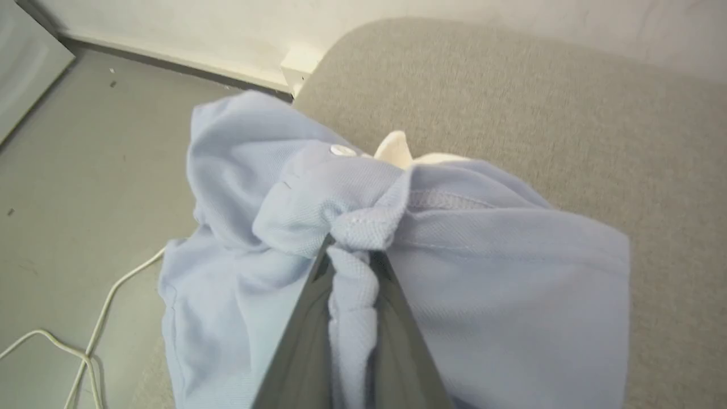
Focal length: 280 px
Going straight from the grey floor located at (74, 170) to the surface at (168, 202) covers 36.1cm.
The camera sees the grey floor located at (74, 170) at a depth of 79.6cm.
Out of the surface at (131, 163) and the surface at (647, 325), the one further from the camera is the surface at (131, 163).
The photo places the surface at (168, 202) at a depth of 72.9cm.
In this image, the depth of the surface at (646, 313) is roughly 15.1cm.
